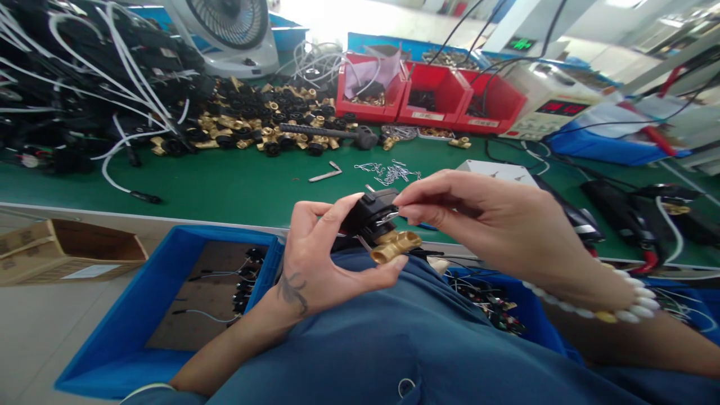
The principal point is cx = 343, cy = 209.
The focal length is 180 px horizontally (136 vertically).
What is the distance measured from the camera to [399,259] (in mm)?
137

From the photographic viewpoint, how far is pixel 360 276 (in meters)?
0.133

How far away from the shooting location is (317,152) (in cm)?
37.8

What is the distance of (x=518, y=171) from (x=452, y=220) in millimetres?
335

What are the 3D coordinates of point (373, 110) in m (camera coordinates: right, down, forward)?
(0.076, -0.329, 0.444)

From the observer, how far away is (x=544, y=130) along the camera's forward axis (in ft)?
1.595

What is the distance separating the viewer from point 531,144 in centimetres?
51.7

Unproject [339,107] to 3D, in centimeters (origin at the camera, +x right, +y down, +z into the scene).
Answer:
(-0.9, -33.5, 43.9)

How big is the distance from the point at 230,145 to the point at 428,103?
0.602 metres

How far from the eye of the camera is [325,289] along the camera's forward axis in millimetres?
130

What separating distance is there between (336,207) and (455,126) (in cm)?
54.5

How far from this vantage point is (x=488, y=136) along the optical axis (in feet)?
1.686

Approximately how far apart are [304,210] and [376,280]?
0.089m

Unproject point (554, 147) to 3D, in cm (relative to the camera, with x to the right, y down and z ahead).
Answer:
(59.8, -23.3, 50.3)

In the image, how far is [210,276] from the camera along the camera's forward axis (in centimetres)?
85.7

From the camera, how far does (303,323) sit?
0.208 m
